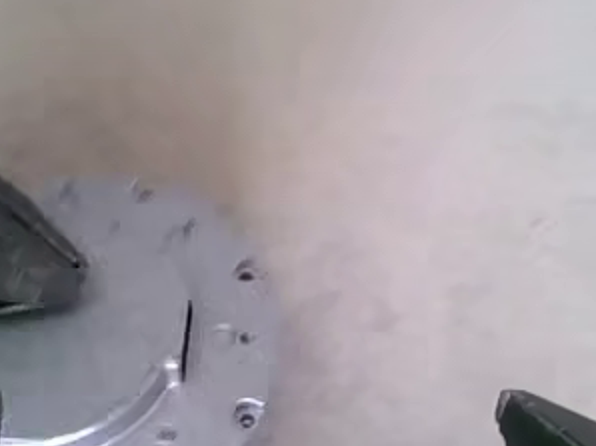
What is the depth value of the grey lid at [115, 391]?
The depth of the grey lid at [115, 391] is 135mm.
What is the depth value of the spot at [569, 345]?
The depth of the spot at [569, 345] is 194mm.
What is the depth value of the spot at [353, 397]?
The depth of the spot at [353, 397] is 179mm.
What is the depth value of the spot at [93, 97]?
The depth of the spot at [93, 97] is 236mm.
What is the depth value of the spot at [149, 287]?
The depth of the spot at [149, 287] is 152mm.
